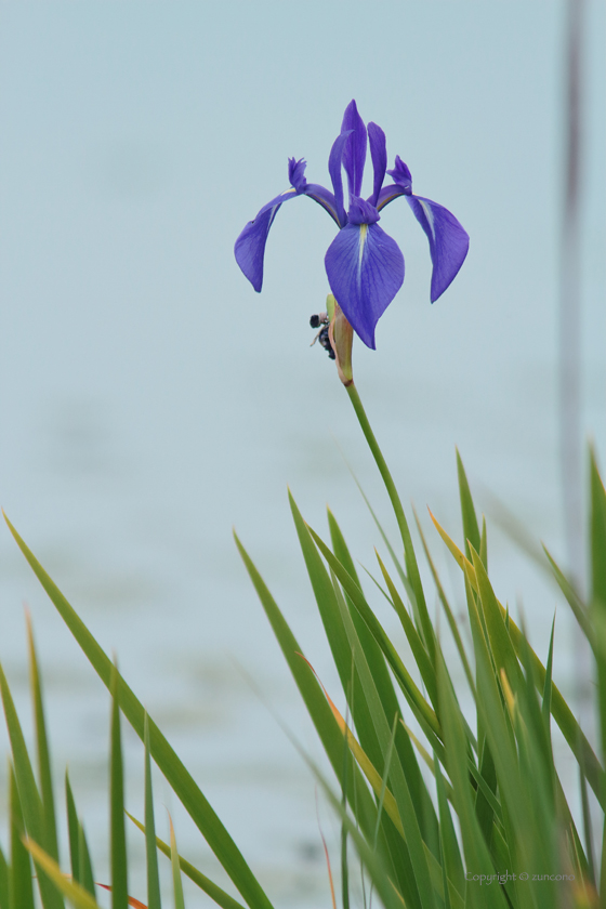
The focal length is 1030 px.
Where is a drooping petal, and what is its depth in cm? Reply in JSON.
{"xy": [364, 275], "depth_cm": 48.5}
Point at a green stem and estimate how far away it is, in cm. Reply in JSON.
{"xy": [397, 512], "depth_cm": 48.9}
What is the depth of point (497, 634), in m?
0.518
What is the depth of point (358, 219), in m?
0.515
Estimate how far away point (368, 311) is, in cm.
48.3
